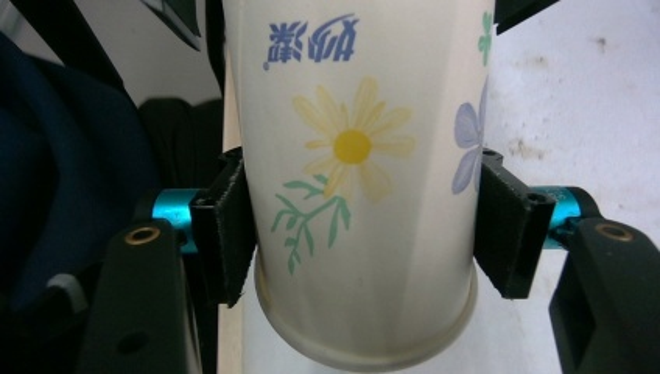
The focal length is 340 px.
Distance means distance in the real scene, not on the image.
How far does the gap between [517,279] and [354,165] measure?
5.2cm

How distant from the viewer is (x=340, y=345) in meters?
0.086

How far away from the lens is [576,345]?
0.226ft

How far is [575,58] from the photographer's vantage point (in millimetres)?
238

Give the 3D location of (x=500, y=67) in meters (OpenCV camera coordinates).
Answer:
(0.120, -0.083, 0.236)

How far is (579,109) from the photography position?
22.1cm

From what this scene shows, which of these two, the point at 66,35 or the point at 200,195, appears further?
the point at 66,35

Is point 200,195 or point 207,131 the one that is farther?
point 207,131

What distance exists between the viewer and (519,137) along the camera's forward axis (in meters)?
0.214

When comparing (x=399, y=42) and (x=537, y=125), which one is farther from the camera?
(x=537, y=125)

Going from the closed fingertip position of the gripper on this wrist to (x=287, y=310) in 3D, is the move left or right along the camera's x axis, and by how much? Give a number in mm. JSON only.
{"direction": "left", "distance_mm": 20}

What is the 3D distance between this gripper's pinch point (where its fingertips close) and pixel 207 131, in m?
0.267

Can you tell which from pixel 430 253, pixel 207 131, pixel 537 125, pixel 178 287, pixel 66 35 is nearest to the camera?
pixel 178 287

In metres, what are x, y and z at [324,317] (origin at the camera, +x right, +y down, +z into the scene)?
(-0.001, 0.033, 0.085)

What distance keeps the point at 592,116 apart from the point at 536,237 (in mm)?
194

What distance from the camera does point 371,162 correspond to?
0.238ft

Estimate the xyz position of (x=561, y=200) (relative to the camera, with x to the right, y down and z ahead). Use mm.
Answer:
(58, 3, 84)

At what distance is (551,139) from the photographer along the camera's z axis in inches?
8.37

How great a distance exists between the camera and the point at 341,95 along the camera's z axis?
69 mm

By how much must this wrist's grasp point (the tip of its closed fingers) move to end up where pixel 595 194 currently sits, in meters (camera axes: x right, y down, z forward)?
(0.148, -0.002, 0.085)

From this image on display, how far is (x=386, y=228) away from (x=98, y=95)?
0.328 m

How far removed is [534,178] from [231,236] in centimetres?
19.0

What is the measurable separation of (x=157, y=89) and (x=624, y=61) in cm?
111.8

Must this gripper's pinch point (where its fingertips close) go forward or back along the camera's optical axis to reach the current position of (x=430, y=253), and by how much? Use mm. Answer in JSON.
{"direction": "back", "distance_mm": 32}

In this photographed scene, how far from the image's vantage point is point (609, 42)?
0.243 m

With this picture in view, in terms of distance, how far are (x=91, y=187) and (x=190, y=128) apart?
120 millimetres

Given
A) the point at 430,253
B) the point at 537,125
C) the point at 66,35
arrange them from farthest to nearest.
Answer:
the point at 66,35, the point at 537,125, the point at 430,253
